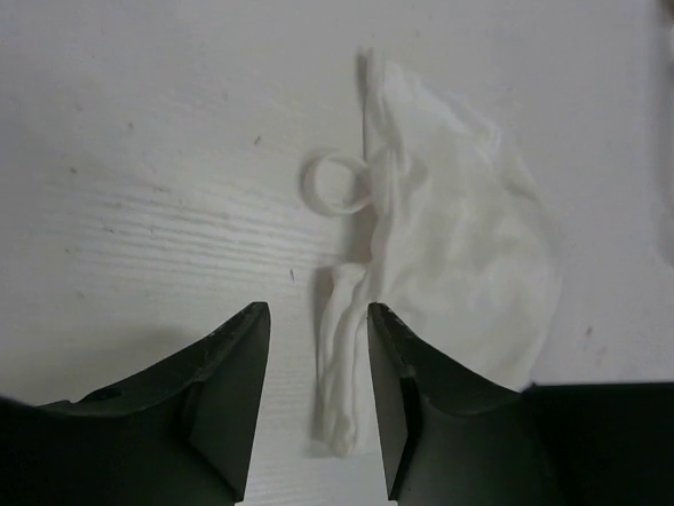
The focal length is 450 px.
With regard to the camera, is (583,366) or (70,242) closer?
(70,242)

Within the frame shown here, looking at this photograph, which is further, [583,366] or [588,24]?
[588,24]

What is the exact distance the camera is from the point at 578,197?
0.395 metres

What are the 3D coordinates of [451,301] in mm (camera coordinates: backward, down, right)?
(-280, 31, 72)

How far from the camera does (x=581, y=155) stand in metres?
0.405

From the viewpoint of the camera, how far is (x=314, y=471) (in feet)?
0.694

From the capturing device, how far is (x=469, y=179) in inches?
11.91

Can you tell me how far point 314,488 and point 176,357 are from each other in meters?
0.148

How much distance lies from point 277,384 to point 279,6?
0.184 meters

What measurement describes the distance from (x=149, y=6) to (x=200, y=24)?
0.071ft

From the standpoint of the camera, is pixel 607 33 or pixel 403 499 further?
pixel 607 33

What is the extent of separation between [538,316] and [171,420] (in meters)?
0.328

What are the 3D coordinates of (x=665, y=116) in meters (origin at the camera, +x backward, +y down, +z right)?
(-0.546, -0.166, 0.399)

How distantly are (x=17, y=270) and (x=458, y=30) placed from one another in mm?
296

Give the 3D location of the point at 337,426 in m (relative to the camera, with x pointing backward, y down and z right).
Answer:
(-0.220, 0.087, 0.000)

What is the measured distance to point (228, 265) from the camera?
19.4 cm

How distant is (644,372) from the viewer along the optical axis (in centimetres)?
45.2

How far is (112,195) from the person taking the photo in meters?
0.169

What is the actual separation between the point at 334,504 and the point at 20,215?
0.187m

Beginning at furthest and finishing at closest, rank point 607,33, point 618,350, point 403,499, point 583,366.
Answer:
point 607,33
point 618,350
point 583,366
point 403,499

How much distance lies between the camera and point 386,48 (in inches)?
10.43

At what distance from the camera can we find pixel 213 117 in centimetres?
19.6

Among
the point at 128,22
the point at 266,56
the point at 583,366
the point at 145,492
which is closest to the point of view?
the point at 145,492
